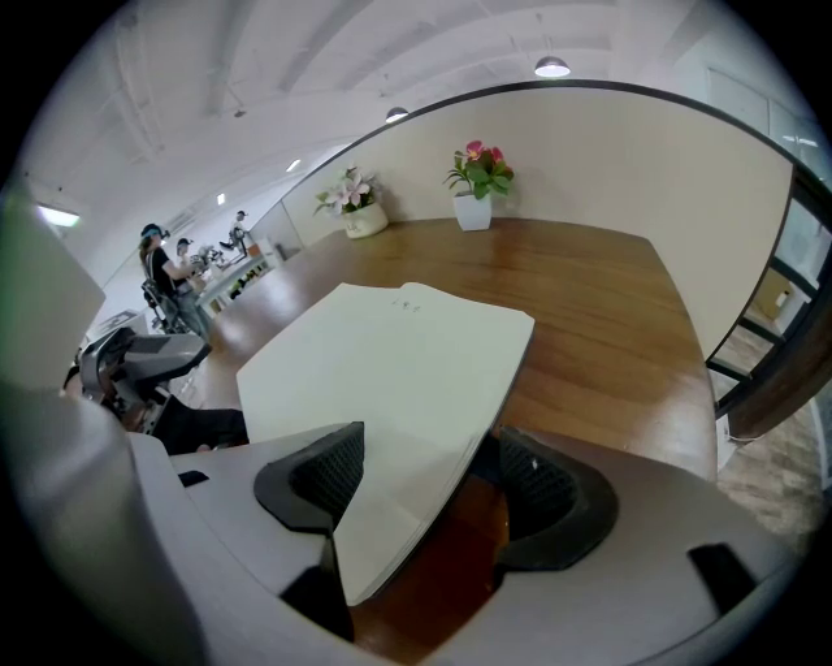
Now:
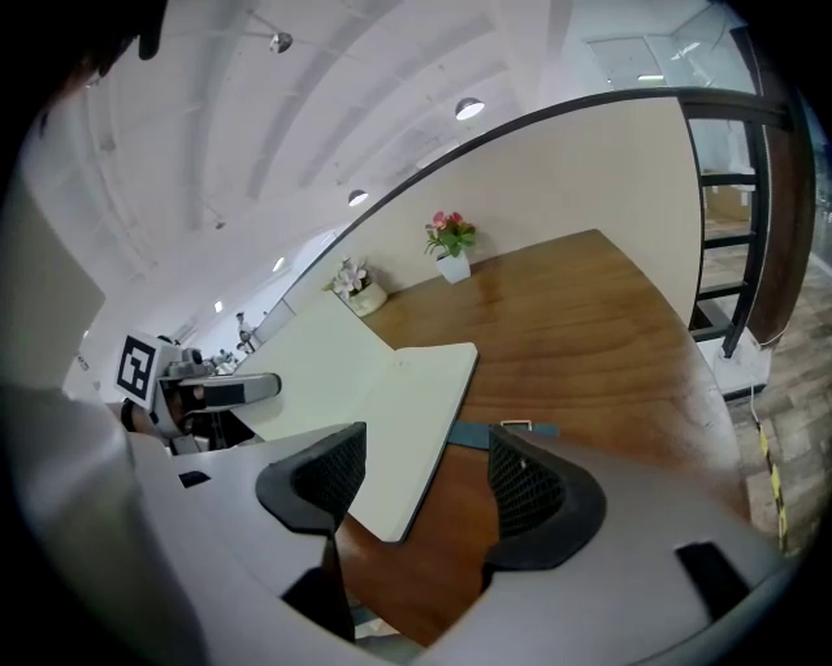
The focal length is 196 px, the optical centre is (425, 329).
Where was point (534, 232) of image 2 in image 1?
[580, 209]
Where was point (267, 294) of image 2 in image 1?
[272, 194]
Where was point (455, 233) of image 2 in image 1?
[488, 171]
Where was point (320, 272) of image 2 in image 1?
[323, 178]
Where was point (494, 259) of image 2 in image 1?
[522, 221]
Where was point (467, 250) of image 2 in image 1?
[494, 197]
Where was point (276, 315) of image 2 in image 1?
[272, 217]
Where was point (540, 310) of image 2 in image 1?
[557, 301]
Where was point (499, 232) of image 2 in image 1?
[539, 192]
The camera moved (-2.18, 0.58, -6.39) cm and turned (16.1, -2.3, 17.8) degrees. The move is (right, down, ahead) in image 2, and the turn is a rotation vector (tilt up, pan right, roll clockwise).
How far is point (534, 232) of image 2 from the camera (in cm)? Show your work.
Match in image 1: (580, 209)
Lens distortion: too large to triangulate
Estimated depth ≈ 38.6 cm
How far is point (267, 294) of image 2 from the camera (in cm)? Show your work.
Match in image 1: (272, 194)
Lens distortion: too large to triangulate
Estimated depth ≈ 369.7 cm
